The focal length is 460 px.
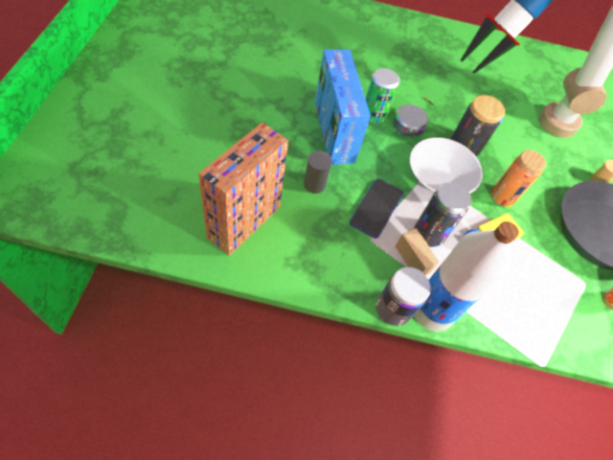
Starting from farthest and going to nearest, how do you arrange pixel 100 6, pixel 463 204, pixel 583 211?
pixel 100 6, pixel 583 211, pixel 463 204

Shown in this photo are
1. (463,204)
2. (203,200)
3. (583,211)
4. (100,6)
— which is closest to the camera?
(203,200)

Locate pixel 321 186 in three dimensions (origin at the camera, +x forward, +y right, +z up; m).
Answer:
(1.019, 0.033, 0.096)

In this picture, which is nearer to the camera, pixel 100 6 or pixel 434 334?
pixel 434 334

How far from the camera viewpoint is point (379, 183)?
41.86 inches

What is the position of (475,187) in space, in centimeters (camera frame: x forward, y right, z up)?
(104.5, 38.3, 9.6)

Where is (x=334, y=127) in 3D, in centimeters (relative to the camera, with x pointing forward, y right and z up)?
(101.6, 6.2, 22.4)

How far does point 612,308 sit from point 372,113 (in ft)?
2.239

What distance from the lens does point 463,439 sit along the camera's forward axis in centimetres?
142.4

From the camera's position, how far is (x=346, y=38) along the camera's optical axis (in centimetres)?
133.8

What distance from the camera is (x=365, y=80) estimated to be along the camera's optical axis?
4.113 ft

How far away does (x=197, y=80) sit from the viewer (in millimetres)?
1180

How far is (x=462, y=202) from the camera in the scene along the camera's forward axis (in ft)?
2.904

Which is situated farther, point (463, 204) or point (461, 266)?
point (463, 204)

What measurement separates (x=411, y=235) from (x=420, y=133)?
34.2 cm

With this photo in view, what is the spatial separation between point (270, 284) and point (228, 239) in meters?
0.124

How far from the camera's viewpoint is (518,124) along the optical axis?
4.058 ft

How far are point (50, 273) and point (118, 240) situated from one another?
0.516m

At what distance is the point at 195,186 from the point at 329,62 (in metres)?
0.406

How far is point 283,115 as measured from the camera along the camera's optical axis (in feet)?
3.776

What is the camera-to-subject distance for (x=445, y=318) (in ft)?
2.765

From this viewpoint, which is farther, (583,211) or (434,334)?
(583,211)

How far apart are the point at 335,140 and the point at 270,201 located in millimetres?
210
